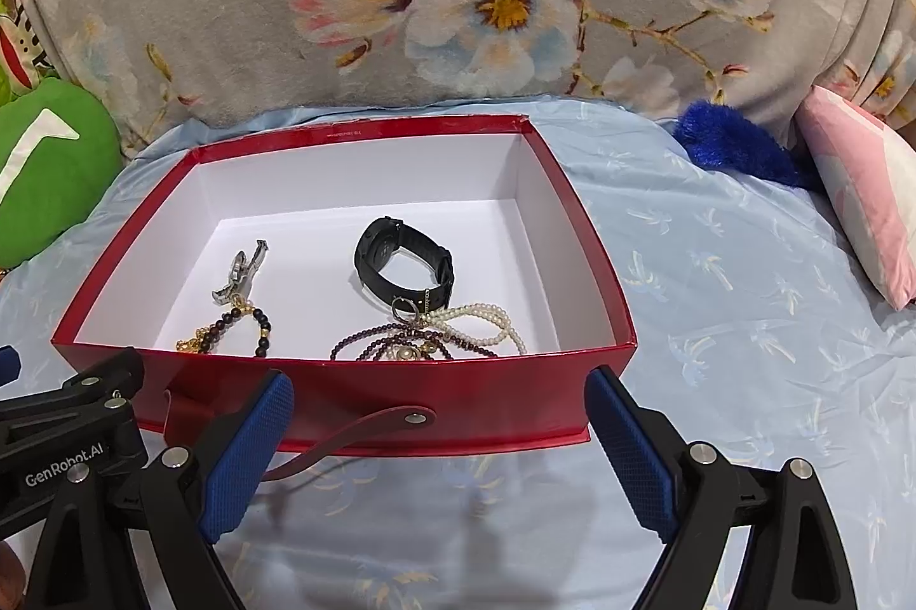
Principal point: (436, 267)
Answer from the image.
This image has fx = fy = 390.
camera frame is x right, y down, z forward. where is the blue plush, in cm?
Answer:
(35.1, -16.5, 38.8)
Taking the camera as the origin, where is the black watch? Express it as x, y, z in cm along x right, y down, z forward.
Answer:
(-4.1, -2.5, 29.6)
